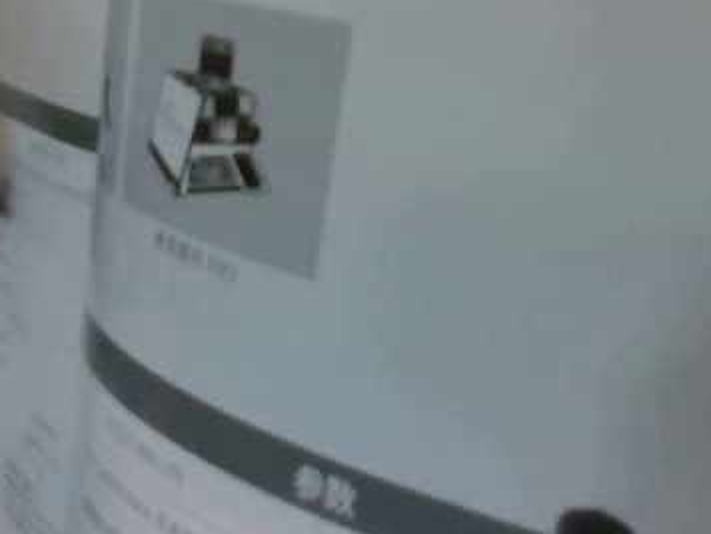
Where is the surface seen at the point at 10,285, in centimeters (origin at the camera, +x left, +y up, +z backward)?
(8.6, -0.5, -30.6)

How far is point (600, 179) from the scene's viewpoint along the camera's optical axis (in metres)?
0.167

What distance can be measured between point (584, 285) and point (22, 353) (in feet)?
0.586

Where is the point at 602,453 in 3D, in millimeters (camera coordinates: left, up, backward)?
(-35, -27, -172)

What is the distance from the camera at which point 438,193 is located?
0.605 ft

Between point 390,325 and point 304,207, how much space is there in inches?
1.01

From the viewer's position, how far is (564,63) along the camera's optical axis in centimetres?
16.8

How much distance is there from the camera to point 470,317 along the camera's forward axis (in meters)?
0.183

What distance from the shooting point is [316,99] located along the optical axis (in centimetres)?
19.8

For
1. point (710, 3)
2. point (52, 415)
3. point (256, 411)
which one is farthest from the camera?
point (52, 415)

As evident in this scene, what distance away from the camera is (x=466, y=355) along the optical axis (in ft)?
0.605

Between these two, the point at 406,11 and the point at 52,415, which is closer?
the point at 406,11

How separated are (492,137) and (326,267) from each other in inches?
1.53

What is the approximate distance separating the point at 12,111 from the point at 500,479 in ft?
0.546

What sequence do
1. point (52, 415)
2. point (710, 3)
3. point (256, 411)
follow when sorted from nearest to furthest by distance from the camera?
point (710, 3) → point (256, 411) → point (52, 415)

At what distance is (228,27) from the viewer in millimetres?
210

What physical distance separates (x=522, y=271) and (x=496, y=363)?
0.015 meters

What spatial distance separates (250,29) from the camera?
206mm

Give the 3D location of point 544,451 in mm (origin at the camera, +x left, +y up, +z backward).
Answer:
(-28, -27, -178)

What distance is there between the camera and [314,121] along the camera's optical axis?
198 millimetres

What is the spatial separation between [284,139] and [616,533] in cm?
11.0

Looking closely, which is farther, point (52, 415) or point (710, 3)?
point (52, 415)

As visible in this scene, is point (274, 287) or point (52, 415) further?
point (52, 415)
